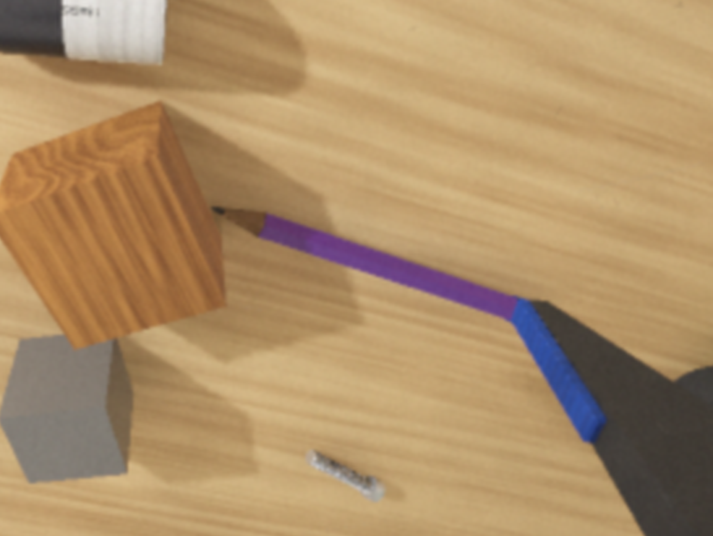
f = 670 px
> Out of the bolt @ (348, 474) and the block @ (110, 228), which one is the farther away?
the bolt
> Does point (528, 82) sit beyond the 30 centimetres mark from the camera? Write 1 for yes and 0 for no.
0
> Which one is closer up, point (408, 380) or the pencil @ (372, 262)?
the pencil @ (372, 262)
